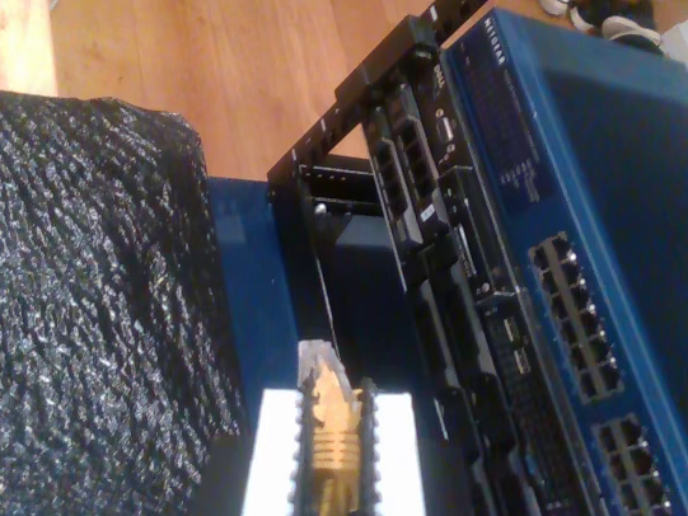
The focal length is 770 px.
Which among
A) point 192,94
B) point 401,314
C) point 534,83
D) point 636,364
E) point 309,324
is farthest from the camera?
point 192,94

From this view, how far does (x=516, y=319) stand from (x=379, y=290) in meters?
0.247

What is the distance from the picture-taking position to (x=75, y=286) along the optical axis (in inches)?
18.41

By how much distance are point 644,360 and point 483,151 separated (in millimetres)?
148

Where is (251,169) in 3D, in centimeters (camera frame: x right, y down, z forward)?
(-21.6, -20.6, 180.0)

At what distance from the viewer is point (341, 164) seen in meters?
0.664

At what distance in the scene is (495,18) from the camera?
454 mm

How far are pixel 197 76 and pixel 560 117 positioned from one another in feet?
4.862

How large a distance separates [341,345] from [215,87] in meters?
1.355

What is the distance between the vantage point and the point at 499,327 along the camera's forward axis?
17.32 inches

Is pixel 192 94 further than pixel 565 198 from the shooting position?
Yes

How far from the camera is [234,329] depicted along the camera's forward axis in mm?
575

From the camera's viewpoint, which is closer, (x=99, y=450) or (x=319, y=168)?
(x=99, y=450)

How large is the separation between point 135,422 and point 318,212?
0.796 ft

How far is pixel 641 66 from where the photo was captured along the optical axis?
1.743 feet

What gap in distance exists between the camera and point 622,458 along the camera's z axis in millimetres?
390

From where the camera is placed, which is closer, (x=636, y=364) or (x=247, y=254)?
(x=636, y=364)

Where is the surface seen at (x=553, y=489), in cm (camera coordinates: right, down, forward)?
(10.9, 12.1, 40.9)

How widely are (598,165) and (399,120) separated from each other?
0.422 feet

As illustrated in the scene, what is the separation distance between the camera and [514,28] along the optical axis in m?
0.459

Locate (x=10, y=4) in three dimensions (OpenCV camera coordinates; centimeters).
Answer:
(-27.2, -20.8, 63.4)

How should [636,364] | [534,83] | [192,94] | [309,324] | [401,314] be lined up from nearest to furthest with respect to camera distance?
[636,364]
[534,83]
[309,324]
[401,314]
[192,94]

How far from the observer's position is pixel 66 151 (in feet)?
1.631
